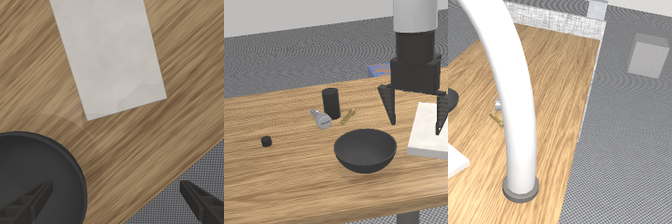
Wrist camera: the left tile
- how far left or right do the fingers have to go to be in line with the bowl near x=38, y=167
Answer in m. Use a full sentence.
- Lining my fingers up with the bowl near x=38, y=167 takes a sideways move of 0.090 metres to the left.
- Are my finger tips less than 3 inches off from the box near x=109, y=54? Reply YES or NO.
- NO
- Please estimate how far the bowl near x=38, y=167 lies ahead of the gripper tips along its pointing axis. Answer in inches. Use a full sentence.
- Looking down the gripper's axis, the fingertips are behind the bowl near x=38, y=167 by 3.3 inches.
